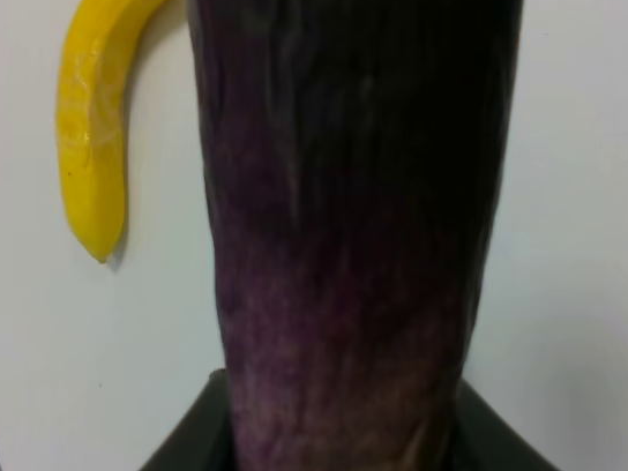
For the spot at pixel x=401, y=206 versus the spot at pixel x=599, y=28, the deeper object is the spot at pixel x=599, y=28.
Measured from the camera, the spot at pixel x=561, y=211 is 289 millimetres away.
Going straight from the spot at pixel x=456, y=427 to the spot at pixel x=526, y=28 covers 234 millimetres.
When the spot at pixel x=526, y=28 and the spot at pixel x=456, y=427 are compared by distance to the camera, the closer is the spot at pixel x=456, y=427.
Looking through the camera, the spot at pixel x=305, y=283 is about 71 millimetres away.
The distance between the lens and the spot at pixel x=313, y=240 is 69 millimetres.
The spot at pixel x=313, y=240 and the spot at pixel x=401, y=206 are 9 millimetres apart.
